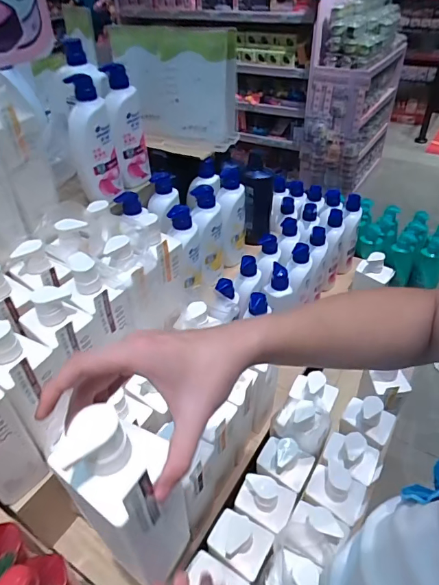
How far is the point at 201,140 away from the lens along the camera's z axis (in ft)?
3.079

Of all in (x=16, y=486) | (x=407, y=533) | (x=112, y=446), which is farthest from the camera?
(x=16, y=486)

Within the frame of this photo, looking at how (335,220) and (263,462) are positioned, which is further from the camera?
(335,220)

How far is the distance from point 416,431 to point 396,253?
935 millimetres

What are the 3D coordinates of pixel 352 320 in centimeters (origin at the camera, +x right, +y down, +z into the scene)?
(12.8, 2.7, 40.0)

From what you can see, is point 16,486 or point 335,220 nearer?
point 16,486

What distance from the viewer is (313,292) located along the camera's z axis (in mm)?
971

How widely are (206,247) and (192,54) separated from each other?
1.290 ft

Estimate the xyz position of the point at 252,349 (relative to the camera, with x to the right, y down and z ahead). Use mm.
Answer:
(29, 50, 362)

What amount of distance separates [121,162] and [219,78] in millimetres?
281

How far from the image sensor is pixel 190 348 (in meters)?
0.335

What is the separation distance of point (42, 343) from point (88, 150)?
379mm

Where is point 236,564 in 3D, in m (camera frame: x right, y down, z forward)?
(0.024, 0.381, 0.581)

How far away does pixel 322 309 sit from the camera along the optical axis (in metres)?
0.399

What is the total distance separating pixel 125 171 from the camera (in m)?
0.820

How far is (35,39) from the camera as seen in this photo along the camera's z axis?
643mm

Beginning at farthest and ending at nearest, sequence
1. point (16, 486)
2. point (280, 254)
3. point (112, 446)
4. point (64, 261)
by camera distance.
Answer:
point (280, 254) → point (64, 261) → point (16, 486) → point (112, 446)

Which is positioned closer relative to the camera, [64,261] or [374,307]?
[374,307]

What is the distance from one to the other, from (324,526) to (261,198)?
0.675 meters

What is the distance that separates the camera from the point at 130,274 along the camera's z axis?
606mm

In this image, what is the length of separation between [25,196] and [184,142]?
0.422 m

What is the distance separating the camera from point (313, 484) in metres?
0.650

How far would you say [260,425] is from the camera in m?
0.799
